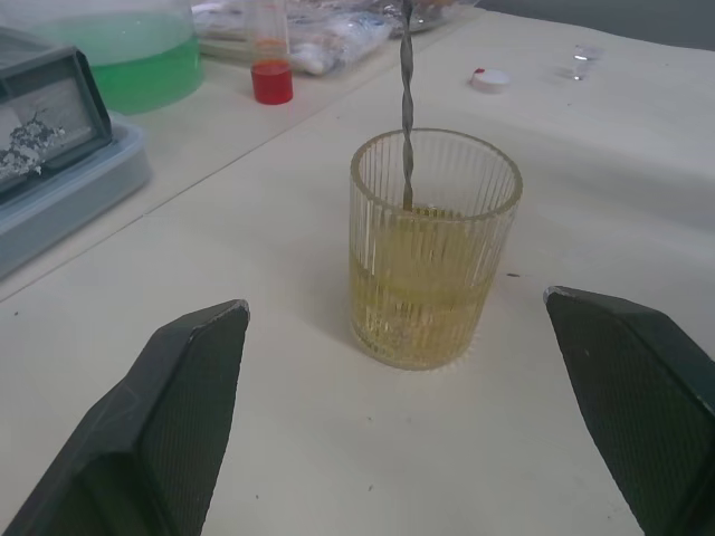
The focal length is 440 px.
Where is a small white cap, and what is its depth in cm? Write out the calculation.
Location: (489, 80)
Edges: (470, 79), (508, 82)
Apparent size = sqrt((508 - 470)^2 + (82 - 79)^2) = 38 px
Actual size: about 3.8 cm
Depth = focal length * actual size / apparent size = 440 * 3.8 / 38 = 44.0 cm
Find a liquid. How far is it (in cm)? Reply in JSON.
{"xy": [418, 300], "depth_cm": 18.2}
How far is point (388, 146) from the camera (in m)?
0.19
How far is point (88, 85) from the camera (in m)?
0.28
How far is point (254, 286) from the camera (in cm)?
25.0
